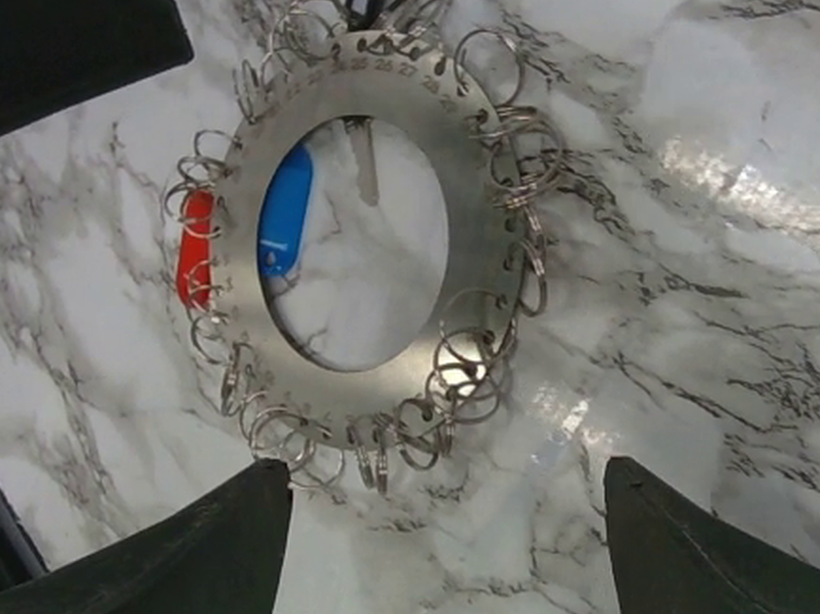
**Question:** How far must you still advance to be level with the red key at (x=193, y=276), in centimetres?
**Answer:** 14.5 cm.

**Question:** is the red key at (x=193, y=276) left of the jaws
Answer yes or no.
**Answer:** Yes.

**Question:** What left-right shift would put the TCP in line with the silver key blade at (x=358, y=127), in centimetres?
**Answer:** Left by 3.3 cm.

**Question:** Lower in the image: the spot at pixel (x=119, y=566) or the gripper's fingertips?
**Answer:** The spot at pixel (x=119, y=566).

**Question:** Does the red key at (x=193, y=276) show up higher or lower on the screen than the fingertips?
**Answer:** Higher.

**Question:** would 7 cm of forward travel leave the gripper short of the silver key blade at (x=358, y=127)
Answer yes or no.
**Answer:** Yes.

